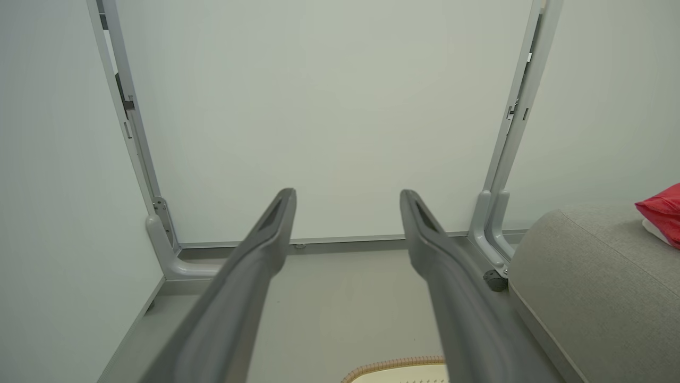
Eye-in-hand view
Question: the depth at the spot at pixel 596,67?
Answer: 68.9 centimetres

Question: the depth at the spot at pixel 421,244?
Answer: 8.0 centimetres

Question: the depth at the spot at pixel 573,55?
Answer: 66.9 centimetres

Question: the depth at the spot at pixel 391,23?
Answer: 58.9 centimetres

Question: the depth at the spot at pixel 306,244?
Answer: 90.4 centimetres

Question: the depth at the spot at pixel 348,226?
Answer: 81.5 centimetres

